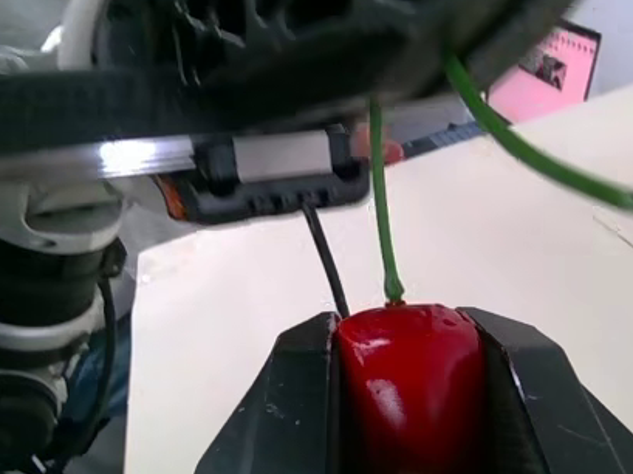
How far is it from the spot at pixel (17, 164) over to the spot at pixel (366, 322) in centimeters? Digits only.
6.1

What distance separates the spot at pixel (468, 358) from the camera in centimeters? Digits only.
7.8

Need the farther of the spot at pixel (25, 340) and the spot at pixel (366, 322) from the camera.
spot at pixel (25, 340)

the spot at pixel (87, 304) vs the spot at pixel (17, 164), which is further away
spot at pixel (87, 304)

